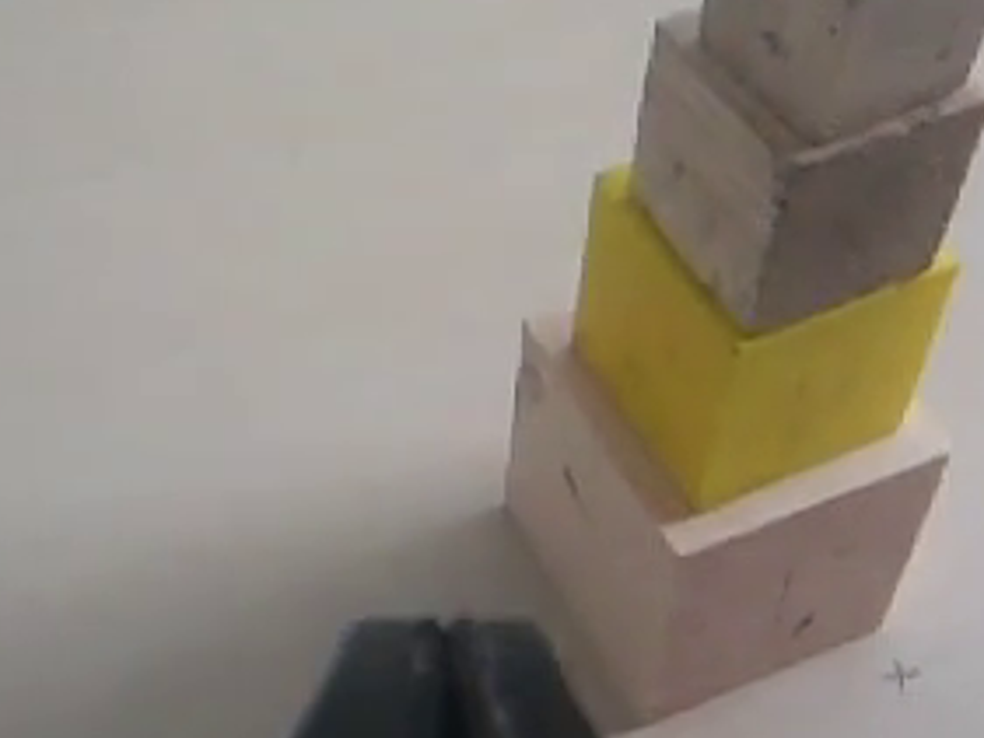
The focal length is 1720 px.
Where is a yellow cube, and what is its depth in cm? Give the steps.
Location: (740, 410)
Endpoints: (575, 316), (907, 402)
Size in the image = √((907 − 575)² + (402 − 316)²) = 343 px
Physical size ≈ 8.1 cm
Distance = focal length × physical size ÷ size in the image = 1720 × 8.1 ÷ 343 = 40.6 cm
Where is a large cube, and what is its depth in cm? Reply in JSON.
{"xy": [695, 603], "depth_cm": 41.6}
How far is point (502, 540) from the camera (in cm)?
49.3
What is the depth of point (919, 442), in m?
0.42
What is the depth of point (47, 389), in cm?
52.5
